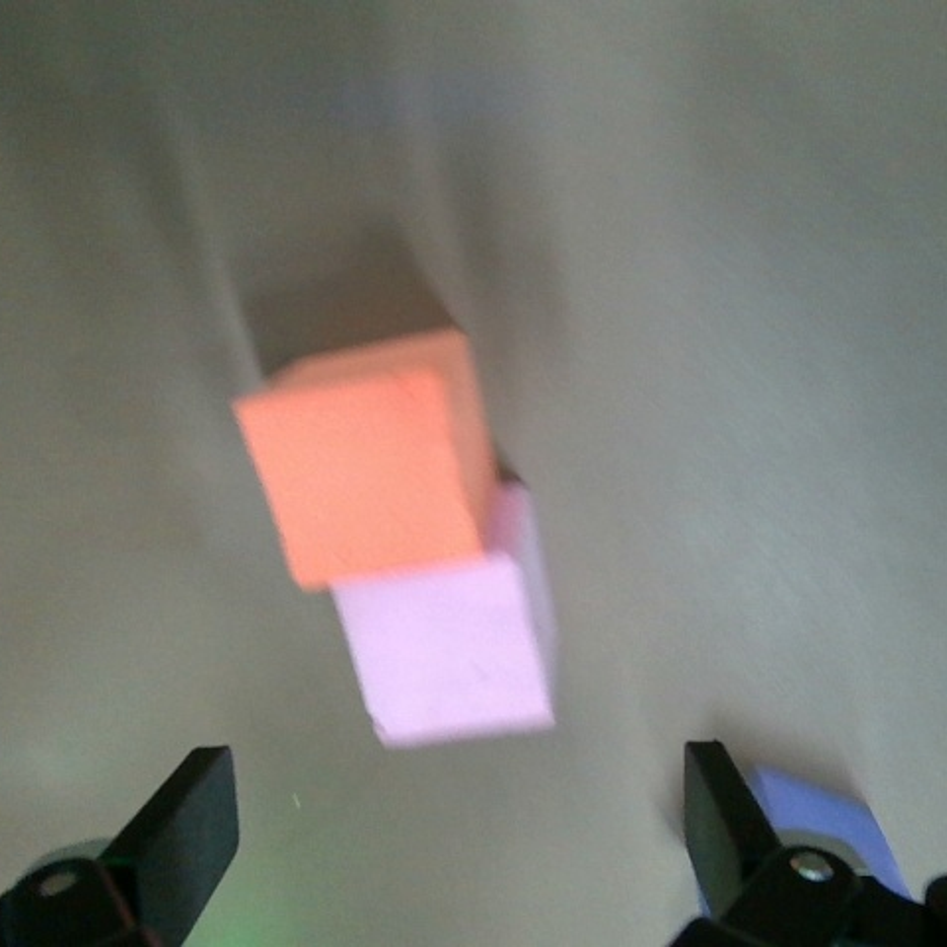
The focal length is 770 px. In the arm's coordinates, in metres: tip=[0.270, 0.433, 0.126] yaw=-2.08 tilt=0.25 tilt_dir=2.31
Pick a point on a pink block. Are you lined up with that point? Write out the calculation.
Pink block: pixel (452, 642)
Going straight down, the gripper lands at: (492, 587)
Offset right in the image ≈ -0.014 m
Offset up in the image ≈ -0.020 m
Image right, in the arm's axes = (cos(yaw), sin(yaw)) = (cos(-2.08), sin(-2.08)) = (-0.487, -0.873)
Image up, in the arm's axes = (-sin(yaw), cos(yaw)) = (0.873, -0.487)
Move = offset right · image right + offset up · image up = -0.014 · (-0.487, -0.873) + (-0.020) · (0.873, -0.487) = (-0.011, 0.022) m
Goal = tip + move = (0.270, 0.433) + (-0.011, 0.022) = (0.259, 0.455) m
Distance to move = √((-0.011)² + 0.022²) = 0.025 m
Lined up (within 0.02 m)? 0.025 ≥ 0.02, so no
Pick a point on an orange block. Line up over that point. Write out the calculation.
Orange block: pixel (369, 438)
Going straight down, the gripper lands at: (492, 587)
Offset right in the image ≈ -0.034 m
Offset up in the image ≈ 0.048 m
Image right, in the arm's axes = (cos(yaw), sin(yaw)) = (cos(-2.08), sin(-2.08)) = (-0.487, -0.873)
Image up, in the arm's axes = (-sin(yaw), cos(yaw)) = (0.873, -0.487)
Move = offset right · image right + offset up · image up = -0.034 · (-0.487, -0.873) + 0.048 · (0.873, -0.487) = (0.058, 0.006) m
Goal = tip + move = (0.270, 0.433) + (0.058, 0.006) = (0.328, 0.439) m
Distance to move = √(0.058² + 0.006²) = 0.058 m
Lined up to begin with (within 0.02 m)? 0.058 ≥ 0.02, so no
